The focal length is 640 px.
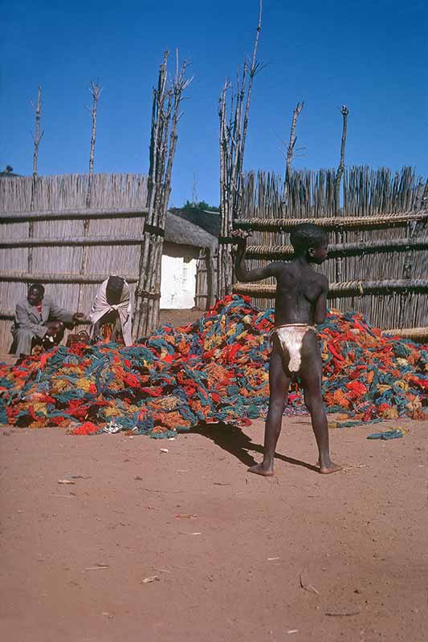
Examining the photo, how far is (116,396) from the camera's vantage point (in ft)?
18.9

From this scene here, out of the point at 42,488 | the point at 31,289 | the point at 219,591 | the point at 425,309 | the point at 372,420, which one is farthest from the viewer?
the point at 31,289

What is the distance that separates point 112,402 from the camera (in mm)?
5590

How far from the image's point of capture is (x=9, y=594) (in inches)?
92.9

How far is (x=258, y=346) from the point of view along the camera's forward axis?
6766 millimetres

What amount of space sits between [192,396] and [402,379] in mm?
2181

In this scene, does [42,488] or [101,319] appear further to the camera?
[101,319]

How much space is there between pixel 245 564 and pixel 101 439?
2.52m

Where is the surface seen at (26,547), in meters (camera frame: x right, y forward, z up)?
(-0.83, 2.83, -1.00)

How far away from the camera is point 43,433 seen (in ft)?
17.1

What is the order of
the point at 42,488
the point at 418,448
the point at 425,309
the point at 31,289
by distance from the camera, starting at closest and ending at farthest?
the point at 42,488
the point at 418,448
the point at 425,309
the point at 31,289

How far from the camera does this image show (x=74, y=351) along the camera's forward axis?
666 centimetres

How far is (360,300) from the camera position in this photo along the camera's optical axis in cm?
844

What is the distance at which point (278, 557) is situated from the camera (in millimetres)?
2818

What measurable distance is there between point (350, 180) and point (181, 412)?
451cm

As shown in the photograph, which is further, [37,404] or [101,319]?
[101,319]

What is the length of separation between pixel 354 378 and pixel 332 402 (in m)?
0.37

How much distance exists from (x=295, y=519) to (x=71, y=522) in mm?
1126

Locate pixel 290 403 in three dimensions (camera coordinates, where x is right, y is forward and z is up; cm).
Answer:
(75, 629, -81)

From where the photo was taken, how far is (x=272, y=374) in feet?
13.8

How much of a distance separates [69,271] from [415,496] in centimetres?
734

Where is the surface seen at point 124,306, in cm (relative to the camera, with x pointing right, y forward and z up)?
(-127, 917, 20)

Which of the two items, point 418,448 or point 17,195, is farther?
point 17,195
